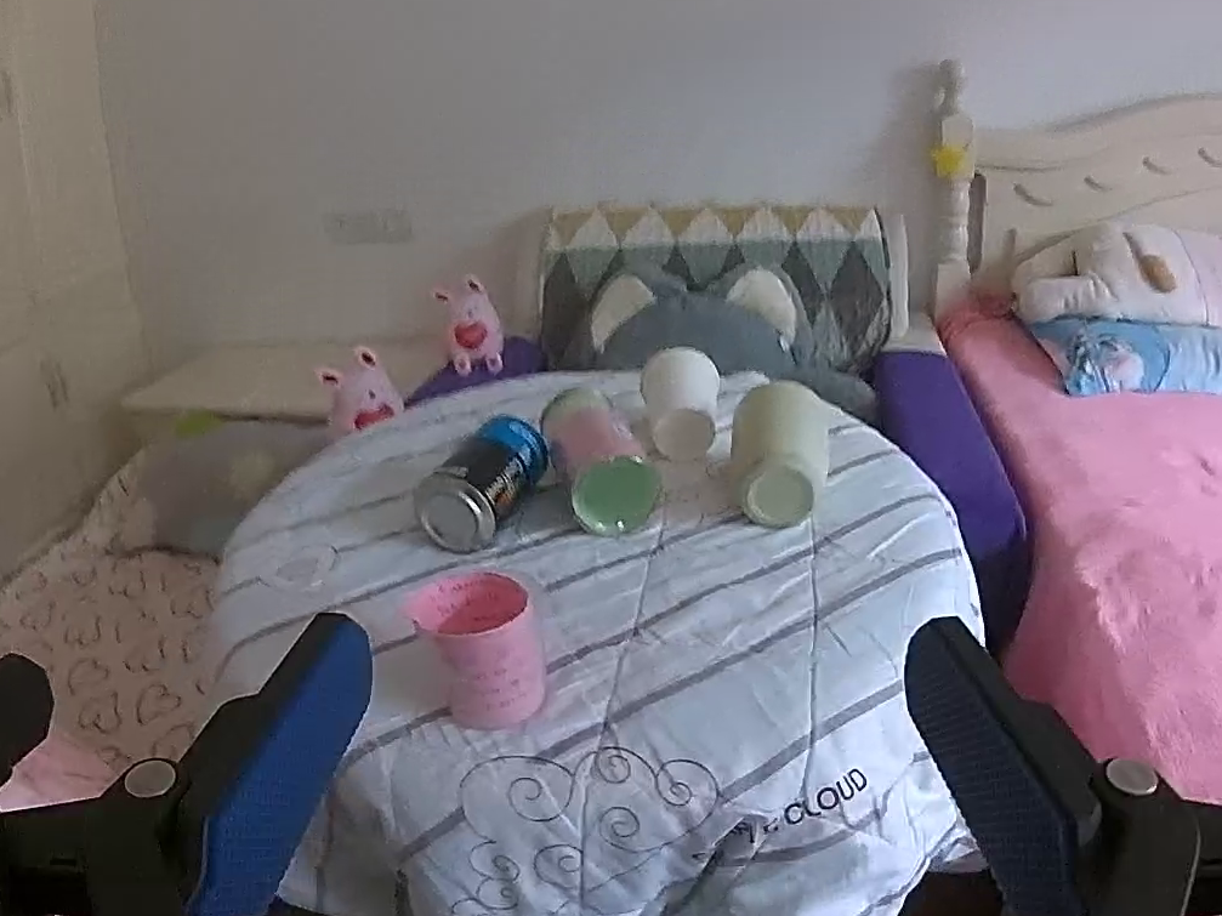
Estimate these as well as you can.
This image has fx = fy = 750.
<question>between the pink cup at (501, 647) and the purple cushion at (926, 407) which is further from camera
Answer in a sentence.</question>
<answer>Given the pink cup at (501, 647) and the purple cushion at (926, 407), the farther one from the lens is the purple cushion.</answer>
<question>Check whether the width of the pink cup at (501, 647) is under 30 mm.</question>
<answer>No</answer>
